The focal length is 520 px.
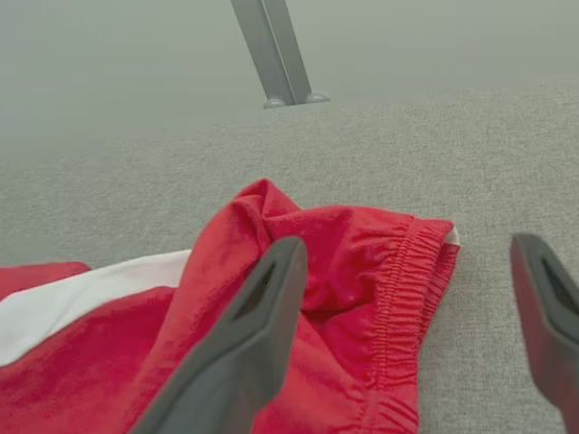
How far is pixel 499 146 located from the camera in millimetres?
311

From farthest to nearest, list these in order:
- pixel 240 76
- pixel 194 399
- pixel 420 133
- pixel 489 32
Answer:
pixel 240 76 > pixel 489 32 > pixel 420 133 > pixel 194 399

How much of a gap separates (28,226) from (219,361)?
356 millimetres

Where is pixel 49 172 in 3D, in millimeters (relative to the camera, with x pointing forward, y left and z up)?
(467, 194, 37)

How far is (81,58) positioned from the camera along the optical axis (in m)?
0.843

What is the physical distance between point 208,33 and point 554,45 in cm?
47.5

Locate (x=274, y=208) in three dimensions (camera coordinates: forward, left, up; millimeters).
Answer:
(226, 5, 4)

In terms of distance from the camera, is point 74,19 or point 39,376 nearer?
point 39,376

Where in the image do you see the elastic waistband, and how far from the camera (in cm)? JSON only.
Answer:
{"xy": [389, 327], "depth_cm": 19.9}

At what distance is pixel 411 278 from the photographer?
0.664 ft

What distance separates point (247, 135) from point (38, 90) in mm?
613

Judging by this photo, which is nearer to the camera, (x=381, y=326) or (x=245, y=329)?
(x=245, y=329)

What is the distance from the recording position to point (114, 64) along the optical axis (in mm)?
833

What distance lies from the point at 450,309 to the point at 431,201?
7.9 centimetres

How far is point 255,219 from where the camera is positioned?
0.704ft

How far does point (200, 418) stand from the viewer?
0.072 metres

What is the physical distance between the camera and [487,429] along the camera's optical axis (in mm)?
182

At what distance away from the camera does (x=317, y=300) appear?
0.223 meters
